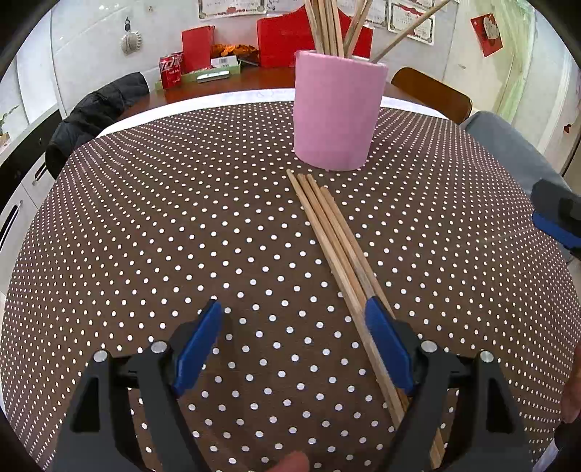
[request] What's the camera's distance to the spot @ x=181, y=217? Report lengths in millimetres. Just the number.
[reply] 162
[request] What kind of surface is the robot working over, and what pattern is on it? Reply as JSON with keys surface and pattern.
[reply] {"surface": "cloth-covered table", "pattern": "polka dots"}
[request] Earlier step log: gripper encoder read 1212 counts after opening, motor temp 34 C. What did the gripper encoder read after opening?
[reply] 1212 counts
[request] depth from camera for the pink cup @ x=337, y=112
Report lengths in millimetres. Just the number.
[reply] 158
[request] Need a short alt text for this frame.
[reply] Gripper over wooden sticks beside a pink cup
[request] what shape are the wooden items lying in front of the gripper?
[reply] long, thin and straight
